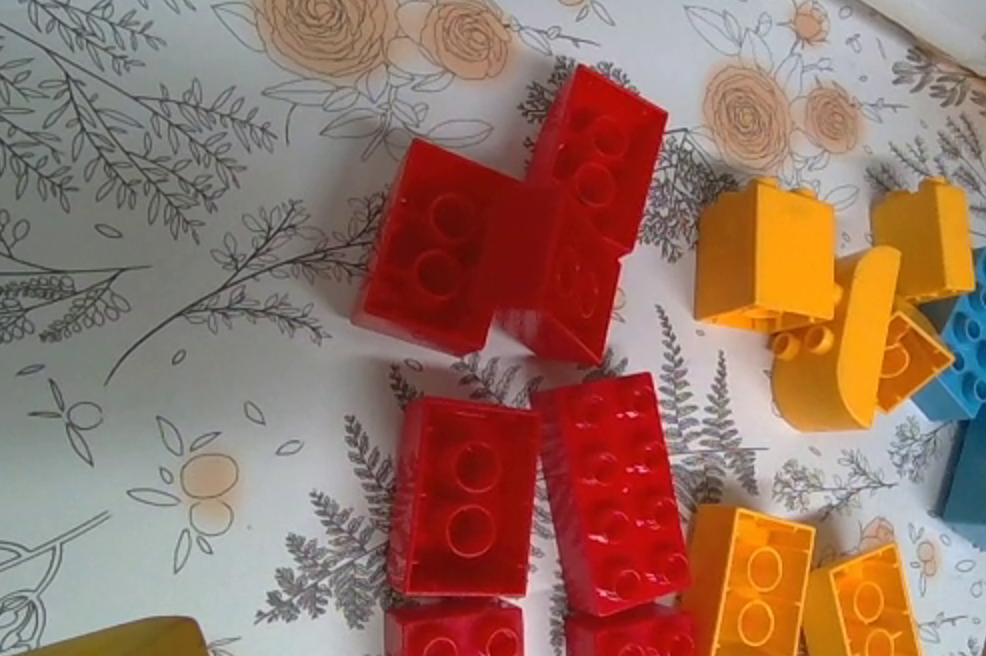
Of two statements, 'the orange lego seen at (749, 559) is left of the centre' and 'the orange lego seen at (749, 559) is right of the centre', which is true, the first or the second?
the second

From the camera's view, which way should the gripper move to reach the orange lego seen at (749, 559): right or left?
right

